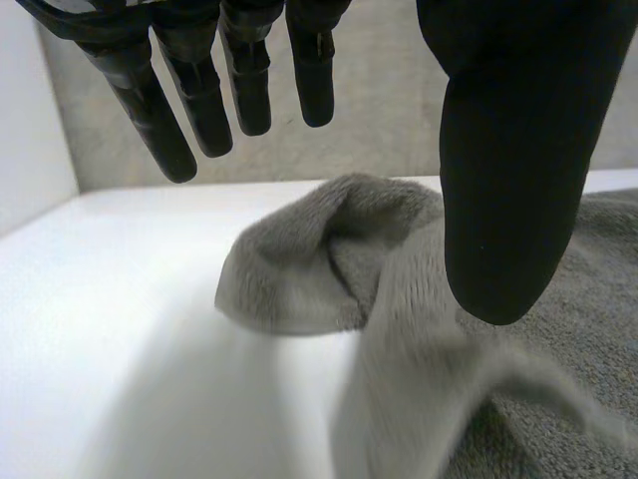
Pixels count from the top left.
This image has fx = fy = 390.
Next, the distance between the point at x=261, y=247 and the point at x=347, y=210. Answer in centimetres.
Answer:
It's about 6.4 centimetres.
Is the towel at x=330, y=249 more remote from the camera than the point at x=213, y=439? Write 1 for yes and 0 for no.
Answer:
1
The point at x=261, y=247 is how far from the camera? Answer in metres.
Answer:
Estimated at 0.260 metres.
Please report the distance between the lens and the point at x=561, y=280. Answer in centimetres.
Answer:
Estimated at 28.8 centimetres.
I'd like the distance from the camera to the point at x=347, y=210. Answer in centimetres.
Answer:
Somewhere near 26.9 centimetres.
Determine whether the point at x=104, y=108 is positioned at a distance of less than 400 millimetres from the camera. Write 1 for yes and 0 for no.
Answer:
0
